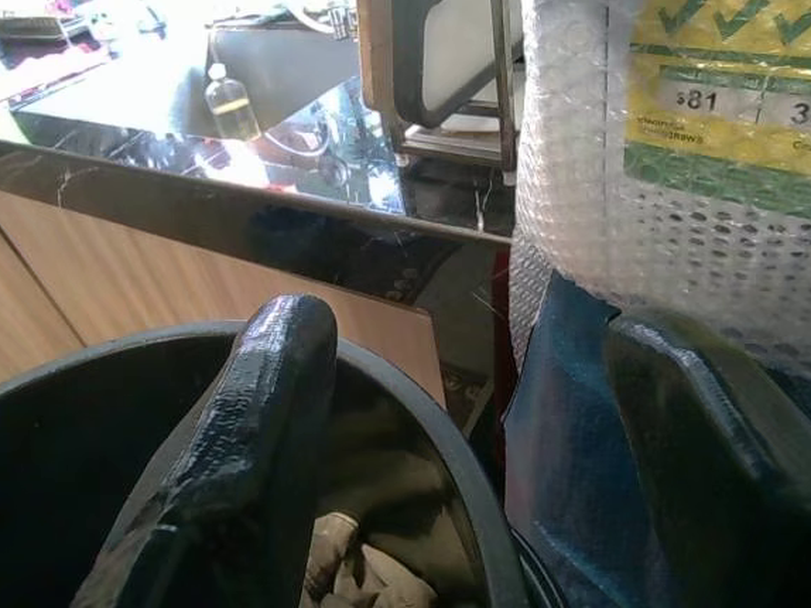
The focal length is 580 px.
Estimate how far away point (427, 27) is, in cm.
35.6
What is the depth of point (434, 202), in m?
0.48
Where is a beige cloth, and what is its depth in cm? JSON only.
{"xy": [349, 573], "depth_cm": 31.2}
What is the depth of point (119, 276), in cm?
91.0
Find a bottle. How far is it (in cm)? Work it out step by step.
Position in the image: (226, 95)
Endpoints: (211, 110), (248, 95)
Apparent size = sqrt((248 - 211)^2 + (110 - 95)^2) = 40 px
Physical size: about 6.5 cm
Distance from the camera = focal length * physical size / apparent size = 580 * 6.5 / 40 = 94.2 cm
